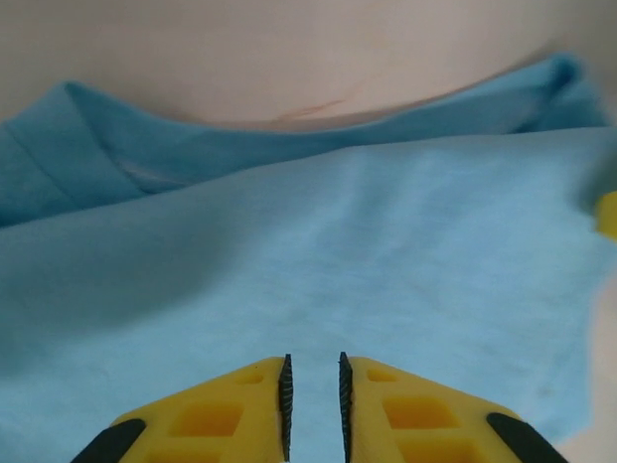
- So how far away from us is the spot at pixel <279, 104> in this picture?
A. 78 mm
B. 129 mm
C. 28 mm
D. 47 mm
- B. 129 mm
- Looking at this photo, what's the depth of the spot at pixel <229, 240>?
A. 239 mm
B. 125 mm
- B. 125 mm
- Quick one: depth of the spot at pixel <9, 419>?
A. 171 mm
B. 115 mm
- B. 115 mm
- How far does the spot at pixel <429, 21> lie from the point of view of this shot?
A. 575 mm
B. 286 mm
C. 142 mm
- C. 142 mm
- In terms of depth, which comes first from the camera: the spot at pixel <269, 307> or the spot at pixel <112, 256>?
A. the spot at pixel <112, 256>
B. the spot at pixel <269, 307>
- A. the spot at pixel <112, 256>
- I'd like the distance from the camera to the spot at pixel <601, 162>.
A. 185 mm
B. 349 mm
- A. 185 mm
